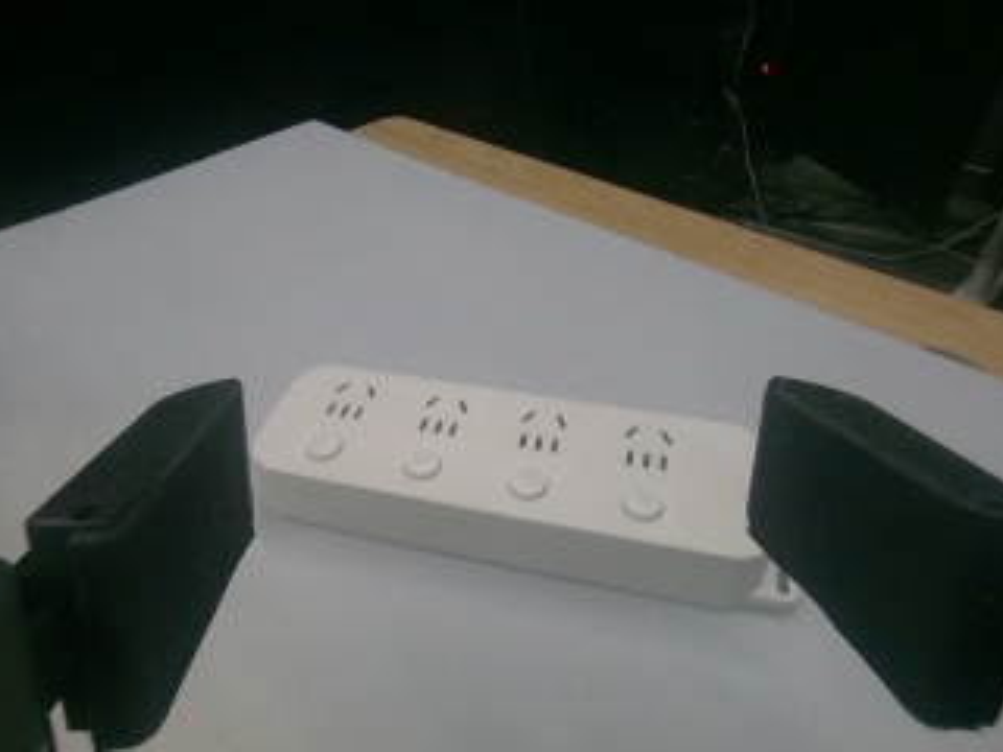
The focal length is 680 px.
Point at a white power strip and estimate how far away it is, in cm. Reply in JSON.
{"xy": [556, 487], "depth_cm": 25.6}
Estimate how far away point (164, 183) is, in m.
0.569
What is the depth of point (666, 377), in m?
0.347
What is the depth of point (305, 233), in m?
0.488
